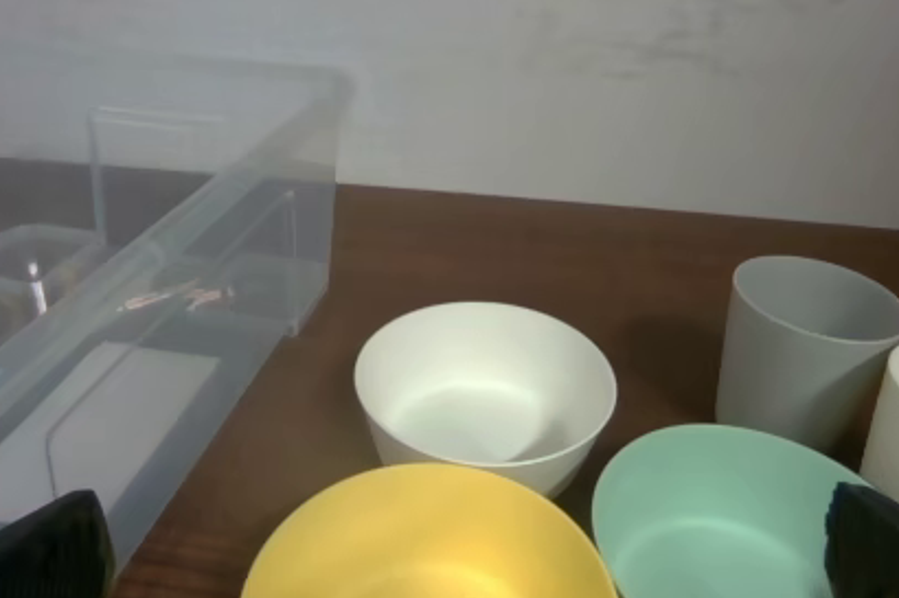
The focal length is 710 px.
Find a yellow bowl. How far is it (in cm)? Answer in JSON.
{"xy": [426, 568], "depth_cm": 27.9}
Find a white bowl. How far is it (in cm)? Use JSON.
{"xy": [485, 382], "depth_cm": 38.0}
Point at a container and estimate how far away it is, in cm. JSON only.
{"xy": [47, 261], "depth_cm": 47.6}
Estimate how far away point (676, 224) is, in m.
0.590
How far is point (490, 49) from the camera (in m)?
0.563
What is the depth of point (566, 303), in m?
0.474
